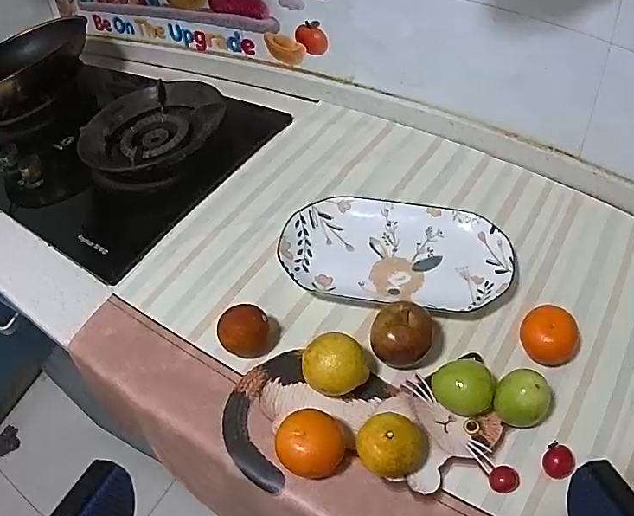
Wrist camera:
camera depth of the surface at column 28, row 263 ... 70 cm.
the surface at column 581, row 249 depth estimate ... 63 cm.
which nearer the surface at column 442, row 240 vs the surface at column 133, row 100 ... The surface at column 442, row 240.
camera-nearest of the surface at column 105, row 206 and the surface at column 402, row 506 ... The surface at column 402, row 506.
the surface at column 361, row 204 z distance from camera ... 67 cm.
